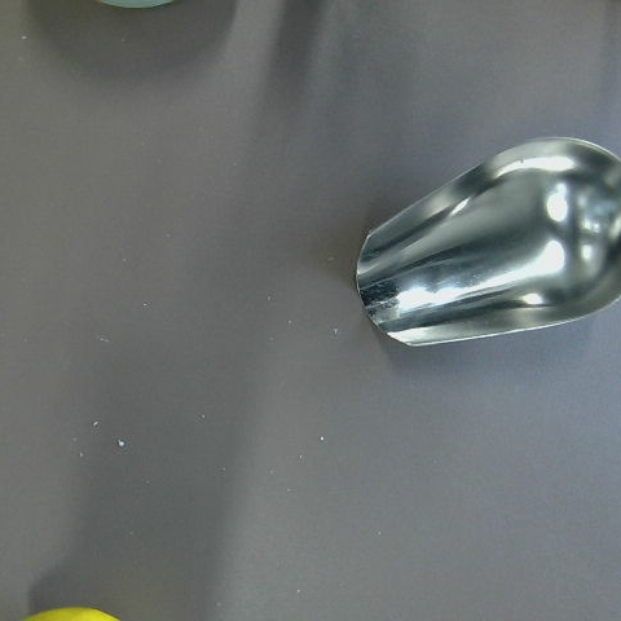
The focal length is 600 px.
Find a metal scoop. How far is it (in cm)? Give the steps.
Position in the image: (507, 245)
Opposite edges: (491, 157), (518, 331)
Size in pixels = √((518 − 491)² + (331 − 157)²) = 176 px
Actual size ≈ 9.5 cm
Depth = focal length × actual size ÷ size in pixels = 600 × 9.5 ÷ 176 = 32.4 cm
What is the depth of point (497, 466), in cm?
33.7
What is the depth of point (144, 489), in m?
0.350
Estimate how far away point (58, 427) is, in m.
0.356
